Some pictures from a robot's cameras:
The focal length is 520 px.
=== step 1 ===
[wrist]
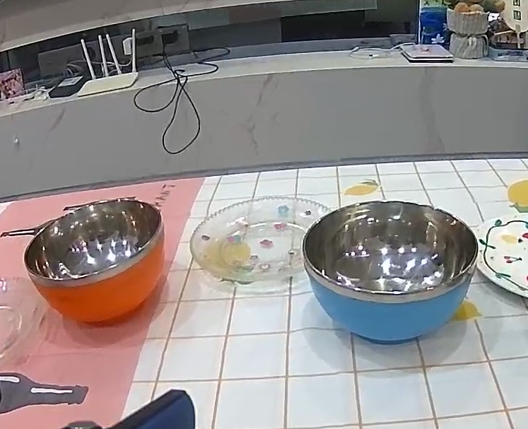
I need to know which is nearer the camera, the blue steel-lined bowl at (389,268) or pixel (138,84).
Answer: the blue steel-lined bowl at (389,268)
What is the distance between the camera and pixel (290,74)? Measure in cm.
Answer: 150.9 centimetres
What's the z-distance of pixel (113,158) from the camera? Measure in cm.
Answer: 164.5 centimetres
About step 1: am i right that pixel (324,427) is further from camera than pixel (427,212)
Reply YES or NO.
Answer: NO
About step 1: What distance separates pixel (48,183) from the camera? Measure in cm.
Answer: 169.2 centimetres
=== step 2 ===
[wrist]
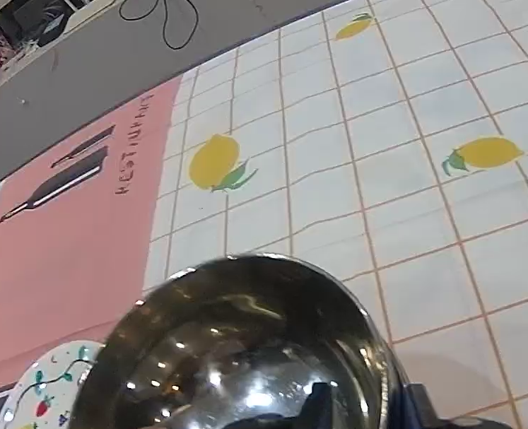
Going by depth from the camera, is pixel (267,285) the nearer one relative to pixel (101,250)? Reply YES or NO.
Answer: YES
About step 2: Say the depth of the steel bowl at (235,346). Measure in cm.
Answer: 18.5 centimetres
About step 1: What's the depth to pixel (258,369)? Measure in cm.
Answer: 36.4 centimetres
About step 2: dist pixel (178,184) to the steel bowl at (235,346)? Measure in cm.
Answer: 25.9 centimetres
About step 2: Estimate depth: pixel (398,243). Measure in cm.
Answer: 28.5 centimetres
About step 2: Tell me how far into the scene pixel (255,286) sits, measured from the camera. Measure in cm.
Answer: 17.8 centimetres
